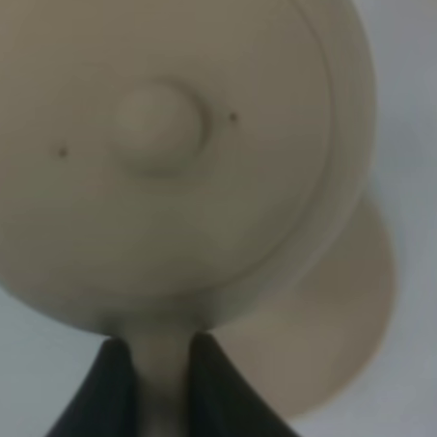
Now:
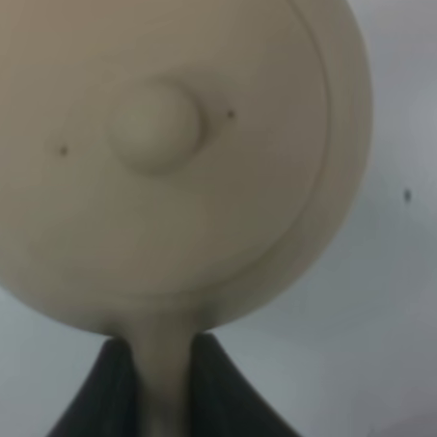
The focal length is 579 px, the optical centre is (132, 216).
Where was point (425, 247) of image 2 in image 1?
out of view
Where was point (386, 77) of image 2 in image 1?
out of view
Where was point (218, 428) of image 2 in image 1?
on the gripper
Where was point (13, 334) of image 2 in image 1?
out of view
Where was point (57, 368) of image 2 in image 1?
out of view
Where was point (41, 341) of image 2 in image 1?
out of view
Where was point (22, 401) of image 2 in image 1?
out of view
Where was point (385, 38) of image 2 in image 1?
out of view
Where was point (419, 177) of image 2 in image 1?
out of view
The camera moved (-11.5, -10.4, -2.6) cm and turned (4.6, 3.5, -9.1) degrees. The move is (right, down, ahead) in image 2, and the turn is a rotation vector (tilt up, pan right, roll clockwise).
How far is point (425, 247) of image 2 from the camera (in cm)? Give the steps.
In image 1: out of view, so can't triangulate
Depth by eye ≈ 23.5 cm
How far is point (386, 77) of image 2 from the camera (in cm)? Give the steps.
In image 1: out of view, so can't triangulate
Depth by eye ≈ 23.0 cm
